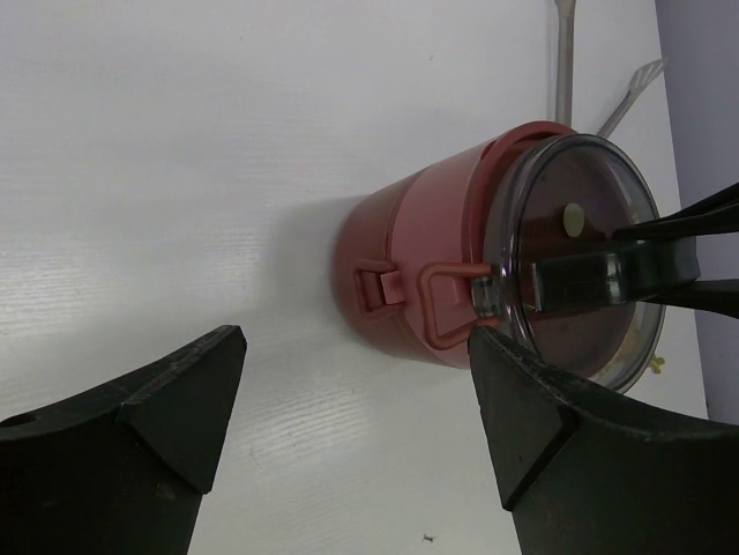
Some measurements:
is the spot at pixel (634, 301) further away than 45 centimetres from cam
nope
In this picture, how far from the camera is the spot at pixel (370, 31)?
Around 39.1 centimetres.
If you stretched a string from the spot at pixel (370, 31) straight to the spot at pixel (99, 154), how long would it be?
Estimated: 24.5 centimetres.
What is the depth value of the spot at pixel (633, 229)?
About 21.7 centimetres.
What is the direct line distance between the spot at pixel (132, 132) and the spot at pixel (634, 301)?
Just about 30.3 centimetres.
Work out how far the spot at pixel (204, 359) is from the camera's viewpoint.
I'd estimate 11.9 centimetres.
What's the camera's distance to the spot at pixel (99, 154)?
27.8 centimetres, roughly.
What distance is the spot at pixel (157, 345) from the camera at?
Maybe 28.8 centimetres.
